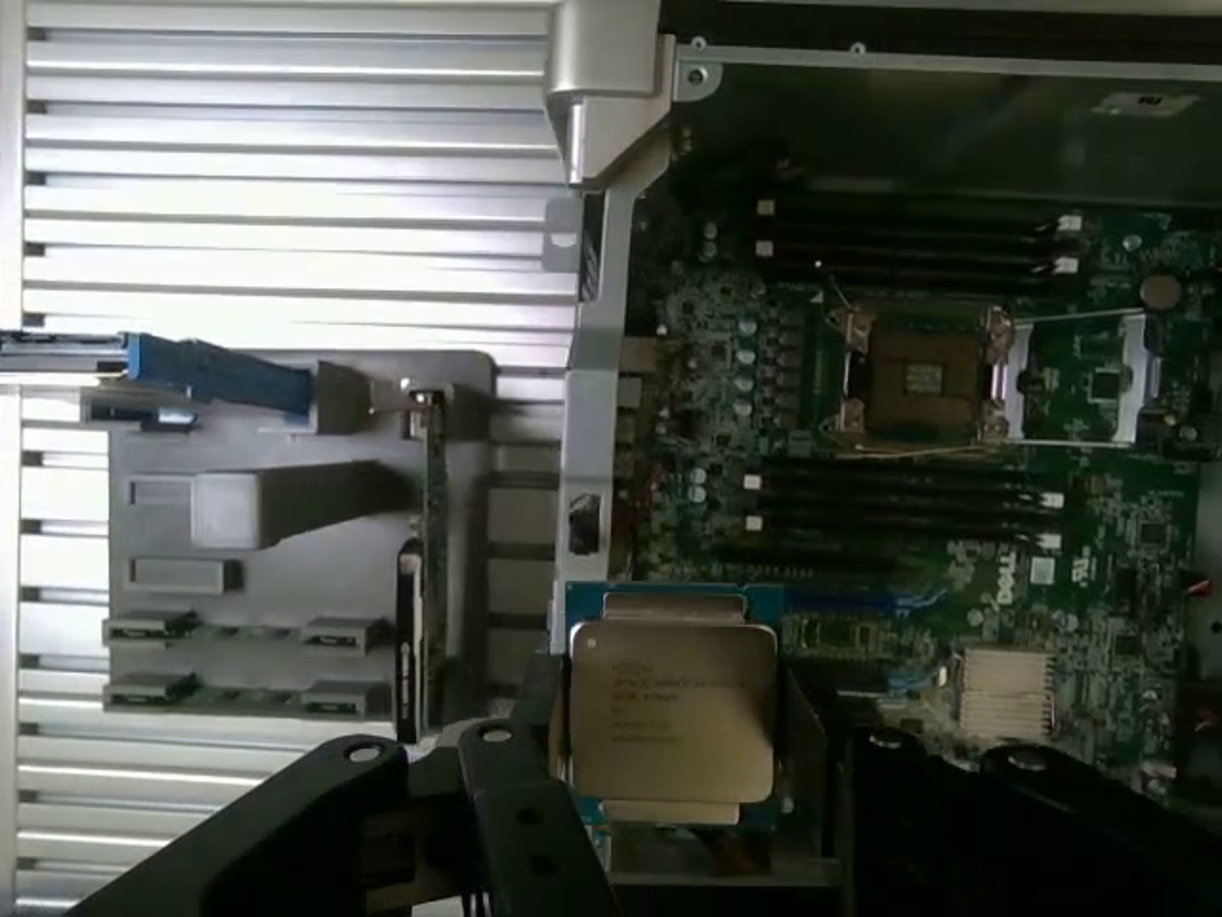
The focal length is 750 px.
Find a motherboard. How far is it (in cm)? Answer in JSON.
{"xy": [927, 415], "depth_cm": 38.4}
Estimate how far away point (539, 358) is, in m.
0.415
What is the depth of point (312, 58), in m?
0.417
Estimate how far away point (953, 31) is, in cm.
23.2
